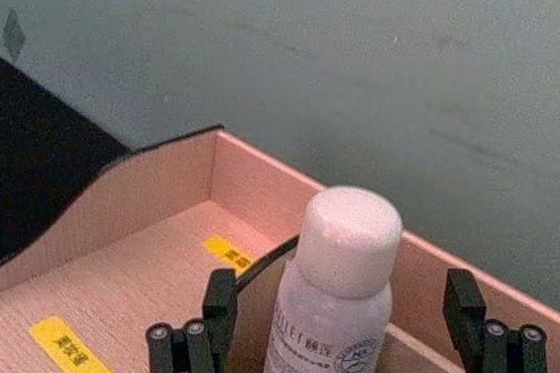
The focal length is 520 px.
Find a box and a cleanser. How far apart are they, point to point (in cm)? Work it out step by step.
Box: at (98, 294), depth ≈ 26.9 cm
Cleanser: at (340, 294), depth ≈ 17.8 cm
Gap in the image plane ≈ 12.6 cm
Depth gap = 26.9 − 17.8 = 9.1 cm
Straight-line distance = √(gap in the image plane² + depth gap²) = √(12.6² + 9.1²) = 15.5 cm
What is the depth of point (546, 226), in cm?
31.0
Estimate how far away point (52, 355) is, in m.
0.232
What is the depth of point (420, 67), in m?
0.337
